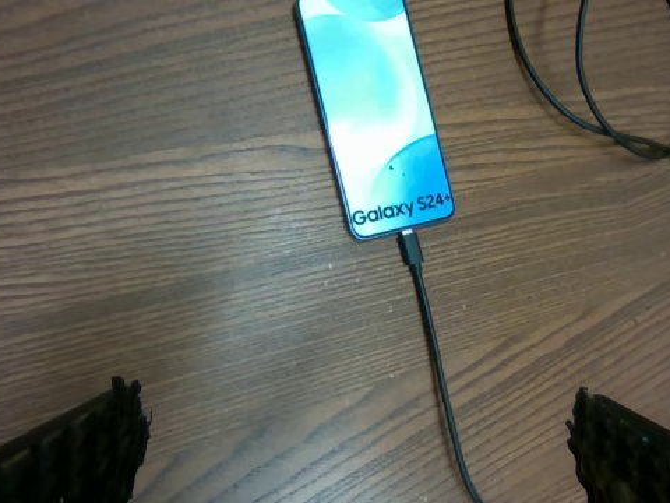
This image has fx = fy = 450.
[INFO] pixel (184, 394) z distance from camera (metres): 0.26
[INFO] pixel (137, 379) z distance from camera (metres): 0.25
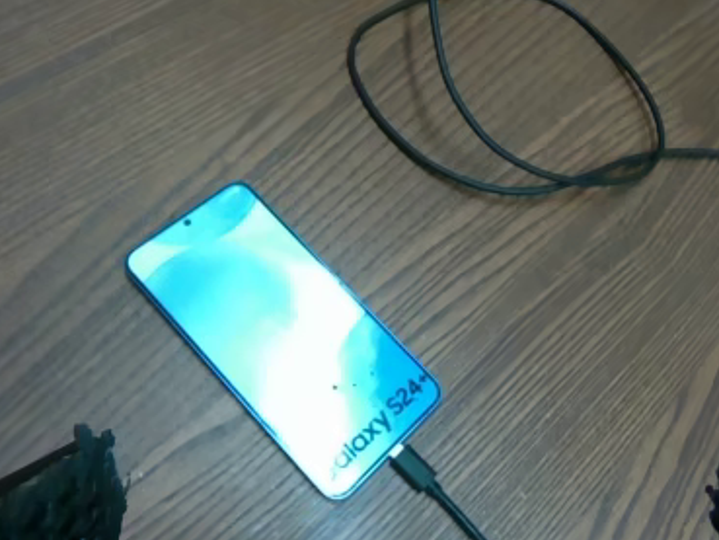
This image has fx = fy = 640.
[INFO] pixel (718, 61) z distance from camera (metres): 0.44
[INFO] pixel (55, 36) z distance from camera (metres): 0.38
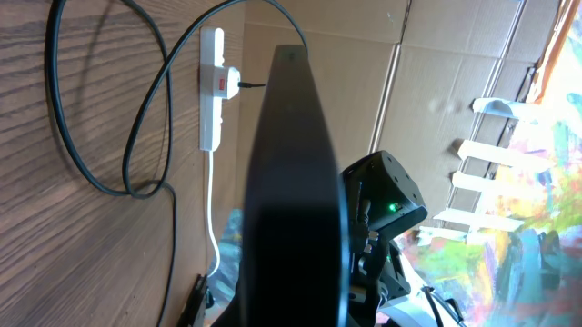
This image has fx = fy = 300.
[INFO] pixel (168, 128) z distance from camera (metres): 0.37
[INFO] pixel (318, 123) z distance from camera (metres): 0.07
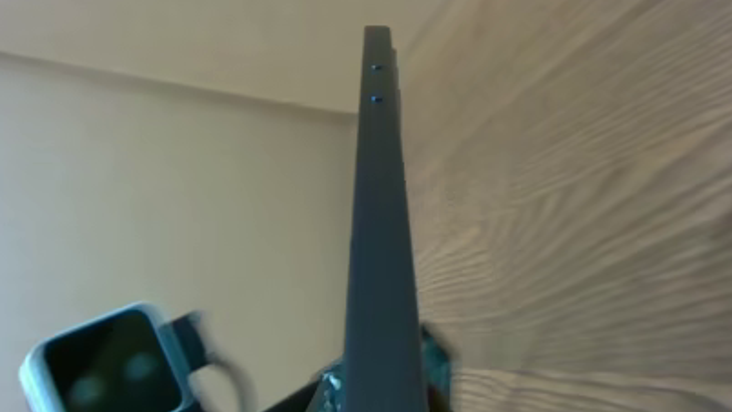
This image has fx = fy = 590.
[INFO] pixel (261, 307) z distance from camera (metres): 0.94
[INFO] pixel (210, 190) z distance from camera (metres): 0.97
